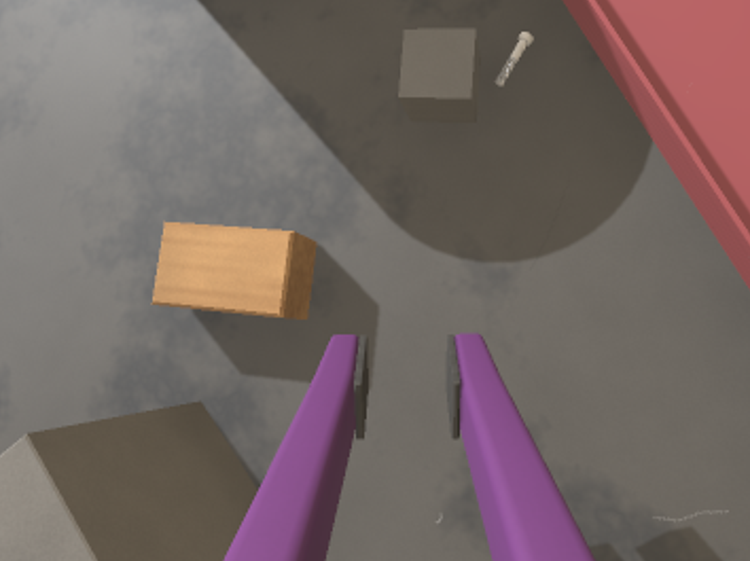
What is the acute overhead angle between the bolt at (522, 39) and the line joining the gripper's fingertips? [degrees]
About 58 degrees.
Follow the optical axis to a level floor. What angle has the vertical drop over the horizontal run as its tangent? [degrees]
About 76 degrees.
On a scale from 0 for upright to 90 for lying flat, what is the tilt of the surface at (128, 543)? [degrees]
About 0 degrees.
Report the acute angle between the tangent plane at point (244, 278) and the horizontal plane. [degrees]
About 0 degrees.
